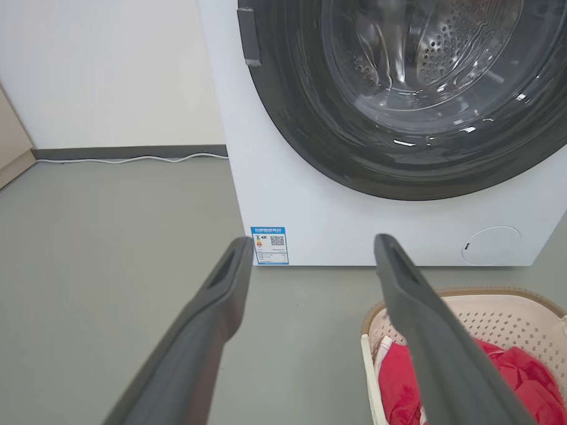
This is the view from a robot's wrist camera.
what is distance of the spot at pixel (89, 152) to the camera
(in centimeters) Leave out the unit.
113.3
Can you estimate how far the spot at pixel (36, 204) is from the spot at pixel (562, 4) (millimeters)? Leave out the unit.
1180
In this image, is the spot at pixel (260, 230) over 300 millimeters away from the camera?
yes
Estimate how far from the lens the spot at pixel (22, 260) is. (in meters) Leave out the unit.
0.711
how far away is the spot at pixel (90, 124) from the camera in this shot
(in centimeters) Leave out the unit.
107.7
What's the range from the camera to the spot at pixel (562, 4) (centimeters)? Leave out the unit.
32.1
